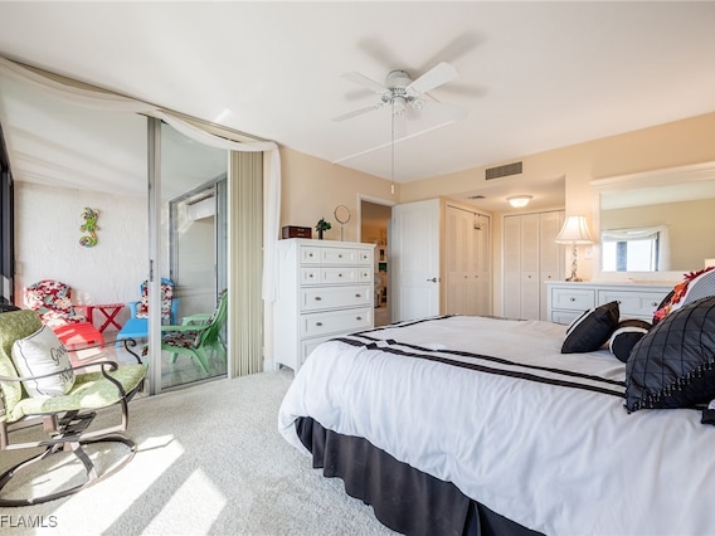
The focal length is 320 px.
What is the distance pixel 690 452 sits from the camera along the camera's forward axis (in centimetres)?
74

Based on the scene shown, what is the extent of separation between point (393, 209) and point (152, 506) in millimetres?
4375

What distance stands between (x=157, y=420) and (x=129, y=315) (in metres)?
2.08

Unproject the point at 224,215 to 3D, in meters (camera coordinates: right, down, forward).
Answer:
(-1.36, -0.54, 3.36)

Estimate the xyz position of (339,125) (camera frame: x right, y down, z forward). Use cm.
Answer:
(-17, -138, 308)

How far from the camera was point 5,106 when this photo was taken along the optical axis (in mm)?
2371

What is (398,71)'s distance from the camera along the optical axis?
85.5 inches

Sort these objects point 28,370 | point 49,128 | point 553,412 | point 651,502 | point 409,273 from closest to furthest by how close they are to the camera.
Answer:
point 651,502
point 553,412
point 28,370
point 49,128
point 409,273

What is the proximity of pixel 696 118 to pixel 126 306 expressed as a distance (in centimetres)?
606

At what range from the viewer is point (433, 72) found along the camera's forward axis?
1.82 meters

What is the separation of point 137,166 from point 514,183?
14.0 ft

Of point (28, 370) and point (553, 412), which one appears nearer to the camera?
point (553, 412)

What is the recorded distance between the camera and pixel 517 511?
0.99 m

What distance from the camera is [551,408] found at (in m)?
0.98

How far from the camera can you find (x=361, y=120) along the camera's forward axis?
9.82 ft

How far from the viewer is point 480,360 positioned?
1.35 metres

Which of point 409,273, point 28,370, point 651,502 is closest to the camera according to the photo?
point 651,502

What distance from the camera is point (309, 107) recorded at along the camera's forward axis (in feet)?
9.08

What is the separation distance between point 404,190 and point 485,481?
14.8 feet

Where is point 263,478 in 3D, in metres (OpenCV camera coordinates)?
(-0.48, 1.09, 1.68)

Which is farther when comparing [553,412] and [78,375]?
[78,375]

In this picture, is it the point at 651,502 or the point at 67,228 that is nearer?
the point at 651,502

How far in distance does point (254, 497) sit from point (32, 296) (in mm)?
2878
